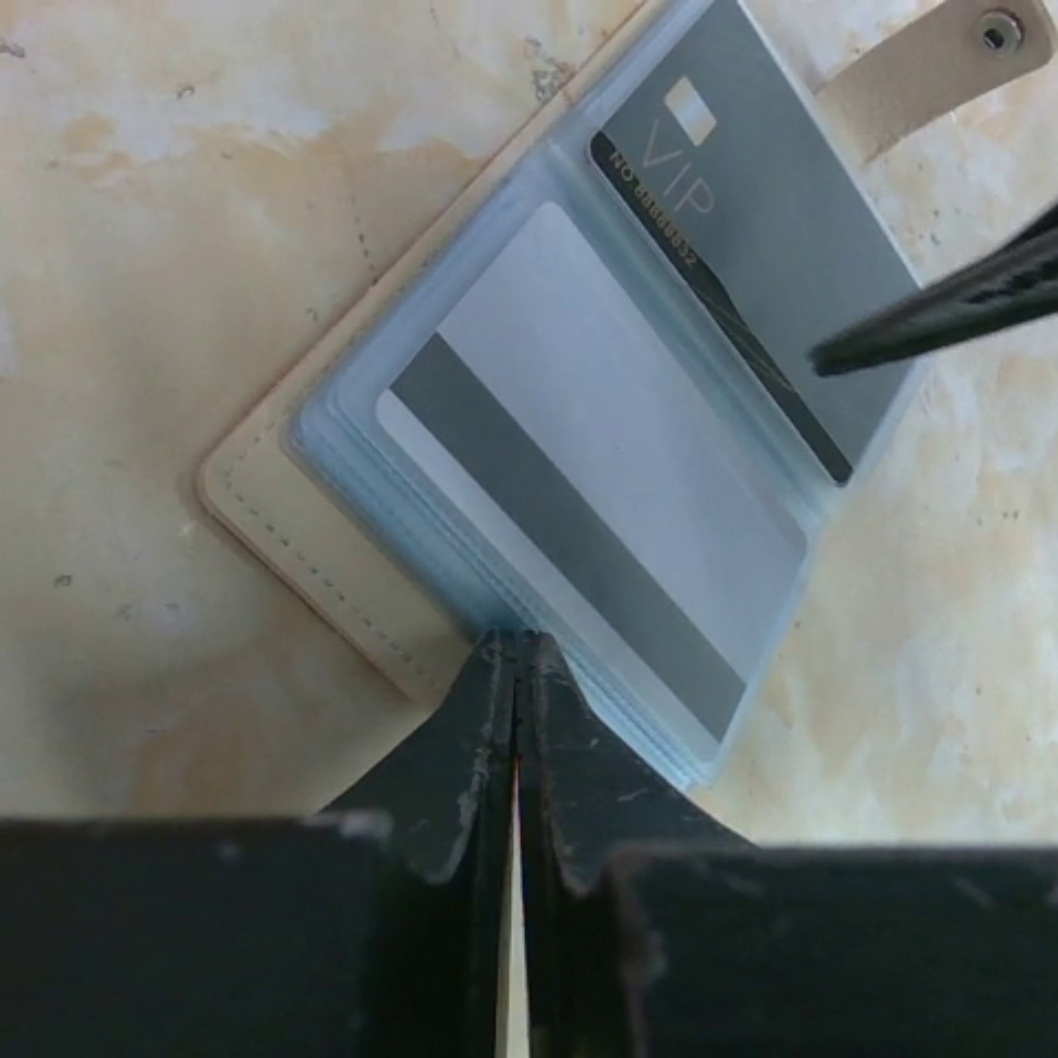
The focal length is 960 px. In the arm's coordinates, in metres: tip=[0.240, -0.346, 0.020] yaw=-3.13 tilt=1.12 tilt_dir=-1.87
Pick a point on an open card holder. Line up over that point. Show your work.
Open card holder: pixel (305, 508)
Going straight down, the gripper lands at: (486, 654)
Gap right in the picture ≈ -0.034 m
Gap up in the picture ≈ 0.019 m
Picture right, in the arm's axes = (cos(yaw), sin(yaw)) = (cos(-3.13), sin(-3.13)) = (-1.000, -0.012)
Picture up, in the arm's axes = (-sin(yaw), cos(yaw)) = (0.012, -1.000)
Move = gap right × picture right + gap up × picture up = -0.034 × (-1.000, -0.012) + 0.019 × (0.012, -1.000) = (0.034, -0.019) m
Target = tip + move = (0.240, -0.346) + (0.034, -0.019) = (0.274, -0.365) m
Length of the move = √(0.034² + (-0.019)²) = 0.039 m
Already lined up (within 0.02 m)? 0.039 ≥ 0.02, so no
